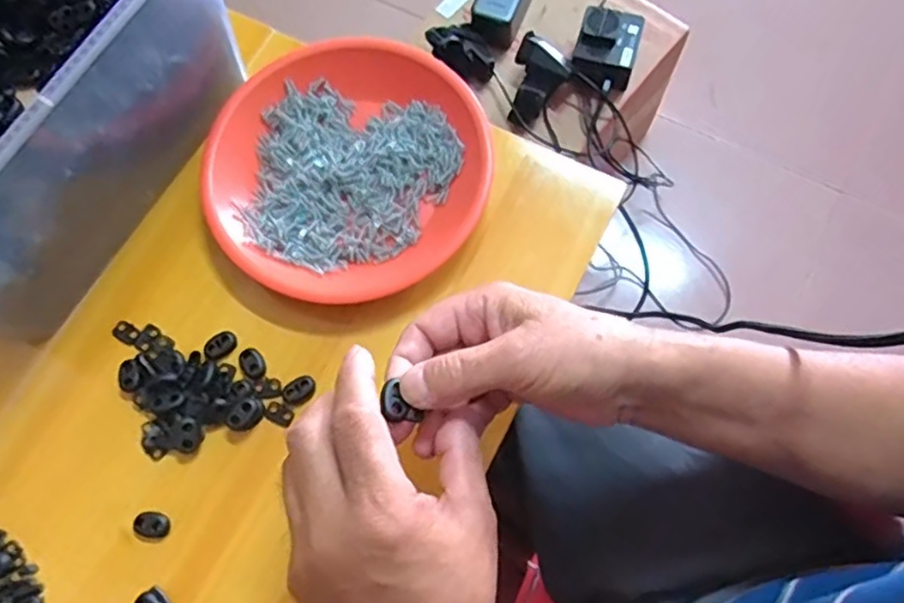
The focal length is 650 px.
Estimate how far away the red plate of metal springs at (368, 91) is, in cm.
44.7
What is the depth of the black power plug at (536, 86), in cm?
76.6
